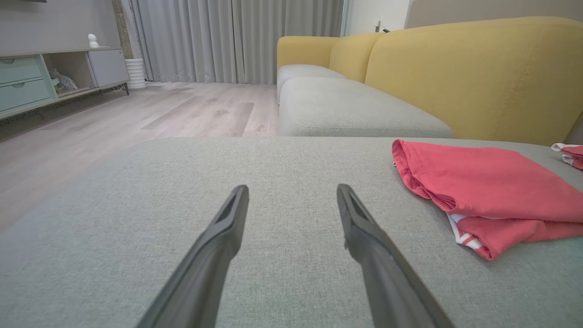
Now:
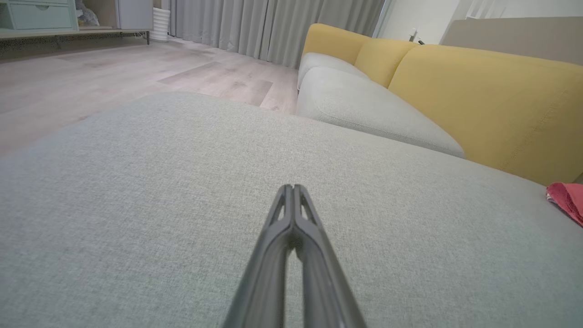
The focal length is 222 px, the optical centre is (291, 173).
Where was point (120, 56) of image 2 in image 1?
[102, 113]
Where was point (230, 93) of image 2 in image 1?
[214, 123]
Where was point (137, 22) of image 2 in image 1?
[112, 77]
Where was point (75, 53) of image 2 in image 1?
[59, 120]
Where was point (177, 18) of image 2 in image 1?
[151, 63]
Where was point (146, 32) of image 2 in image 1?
[124, 83]
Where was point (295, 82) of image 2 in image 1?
[276, 97]
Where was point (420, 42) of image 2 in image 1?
[385, 30]
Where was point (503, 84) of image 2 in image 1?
[472, 53]
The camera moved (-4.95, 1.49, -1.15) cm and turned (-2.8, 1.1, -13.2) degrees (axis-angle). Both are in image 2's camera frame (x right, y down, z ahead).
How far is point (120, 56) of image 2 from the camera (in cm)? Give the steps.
In image 1: (102, 113)
Lens distortion: too large to triangulate
Depth by eye: about 180.2 cm
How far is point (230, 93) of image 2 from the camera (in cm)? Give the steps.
In image 1: (214, 123)
Lens distortion: small
With the camera's turn undone = (214, 123) rotated by (2.8, -1.1, 13.2) degrees = (223, 94)
Parallax in x = 223 - 230 = -7 px, too small to triangulate
Depth by eye: about 169.3 cm
